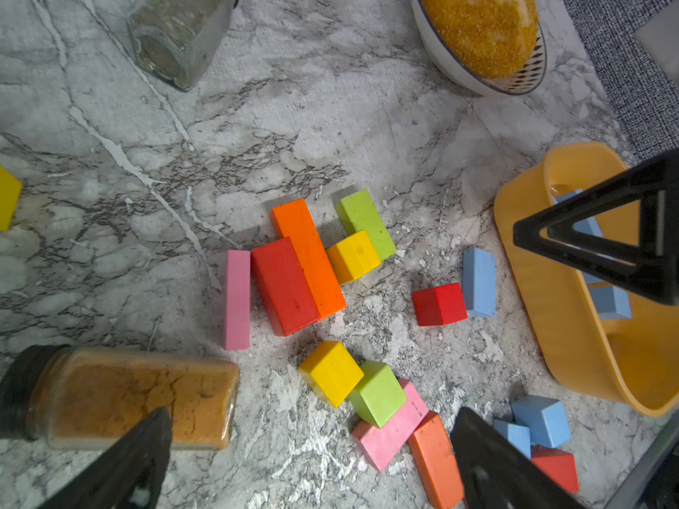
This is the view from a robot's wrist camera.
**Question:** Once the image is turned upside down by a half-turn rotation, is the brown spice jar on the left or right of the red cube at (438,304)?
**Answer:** right

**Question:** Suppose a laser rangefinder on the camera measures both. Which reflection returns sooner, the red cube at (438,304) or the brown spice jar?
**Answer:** the brown spice jar

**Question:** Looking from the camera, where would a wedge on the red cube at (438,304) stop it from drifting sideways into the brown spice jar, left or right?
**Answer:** left

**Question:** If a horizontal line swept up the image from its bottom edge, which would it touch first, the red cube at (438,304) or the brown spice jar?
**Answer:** the brown spice jar

